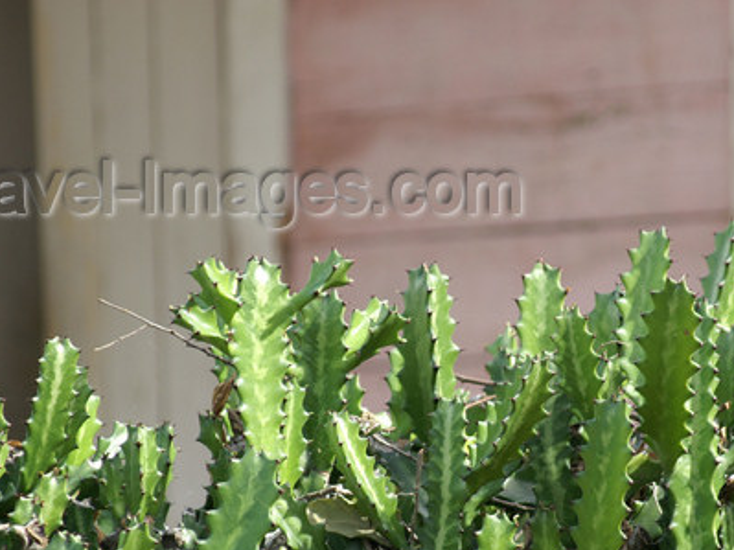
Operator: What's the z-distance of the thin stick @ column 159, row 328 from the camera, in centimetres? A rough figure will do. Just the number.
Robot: 218
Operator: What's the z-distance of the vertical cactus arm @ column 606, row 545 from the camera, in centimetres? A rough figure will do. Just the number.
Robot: 189
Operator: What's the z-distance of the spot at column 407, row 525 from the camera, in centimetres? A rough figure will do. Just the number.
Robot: 199
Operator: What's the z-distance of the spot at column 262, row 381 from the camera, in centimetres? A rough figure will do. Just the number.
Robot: 200
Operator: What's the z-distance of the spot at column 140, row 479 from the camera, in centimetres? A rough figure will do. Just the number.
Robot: 205
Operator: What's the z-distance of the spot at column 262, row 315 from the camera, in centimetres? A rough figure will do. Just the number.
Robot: 203
